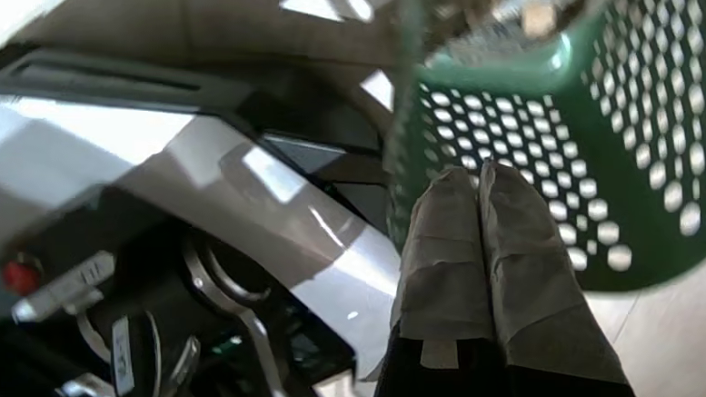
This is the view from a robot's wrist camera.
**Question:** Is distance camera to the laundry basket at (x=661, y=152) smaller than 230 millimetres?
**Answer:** No

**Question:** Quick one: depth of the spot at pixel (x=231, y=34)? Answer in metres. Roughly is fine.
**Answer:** Around 0.66 metres

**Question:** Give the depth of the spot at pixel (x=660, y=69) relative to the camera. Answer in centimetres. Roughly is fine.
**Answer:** Around 51 centimetres

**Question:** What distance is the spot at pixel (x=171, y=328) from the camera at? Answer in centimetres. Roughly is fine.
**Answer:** Around 62 centimetres

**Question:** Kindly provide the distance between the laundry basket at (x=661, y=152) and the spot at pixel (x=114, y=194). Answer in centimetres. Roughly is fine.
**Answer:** Around 46 centimetres

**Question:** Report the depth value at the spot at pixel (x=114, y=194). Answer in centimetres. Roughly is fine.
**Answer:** Around 48 centimetres

